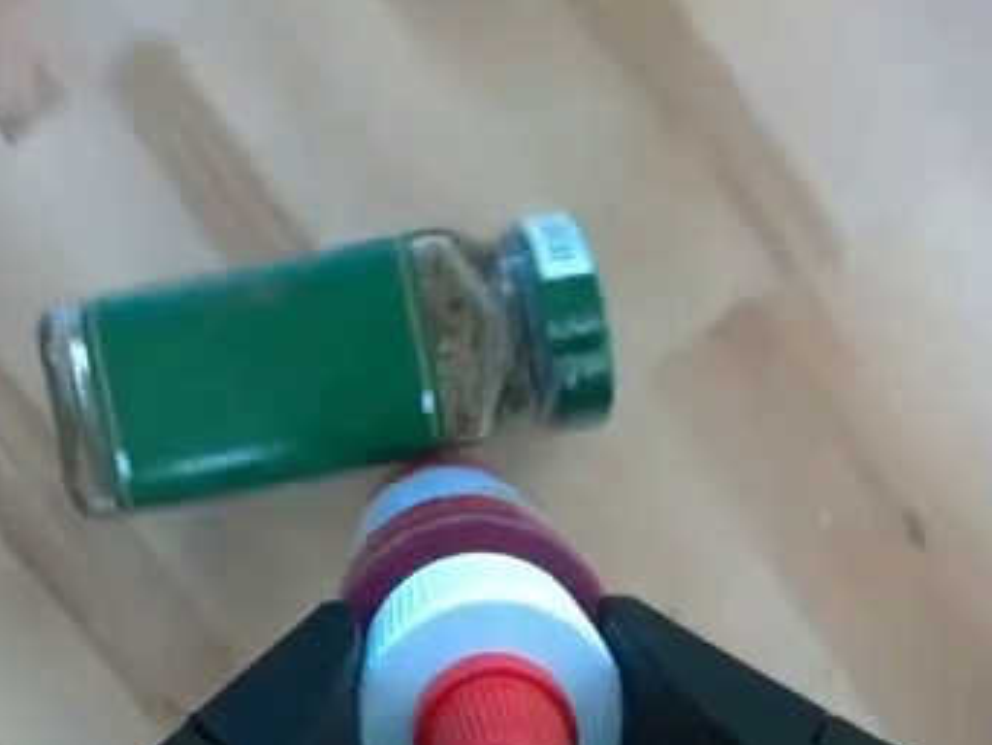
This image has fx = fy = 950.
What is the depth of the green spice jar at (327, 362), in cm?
17.7
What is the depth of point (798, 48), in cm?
21.5
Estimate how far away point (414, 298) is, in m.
0.18
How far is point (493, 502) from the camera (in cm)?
12.2
